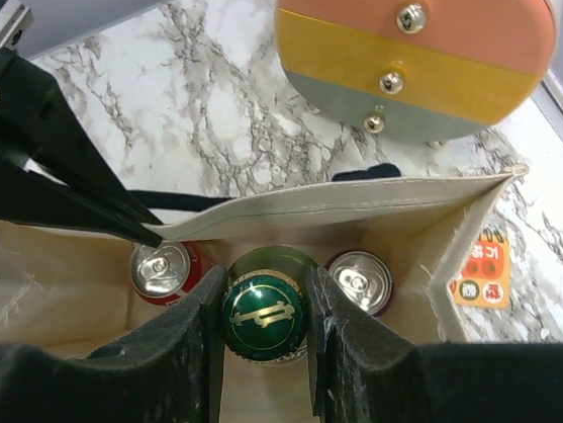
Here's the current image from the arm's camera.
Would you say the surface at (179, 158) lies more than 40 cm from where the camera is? yes
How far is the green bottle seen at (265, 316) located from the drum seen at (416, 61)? 30.2 cm
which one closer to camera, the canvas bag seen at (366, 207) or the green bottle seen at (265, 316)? the green bottle
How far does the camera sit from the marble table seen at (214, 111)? 51.1 cm
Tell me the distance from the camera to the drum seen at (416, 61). 33.1 cm
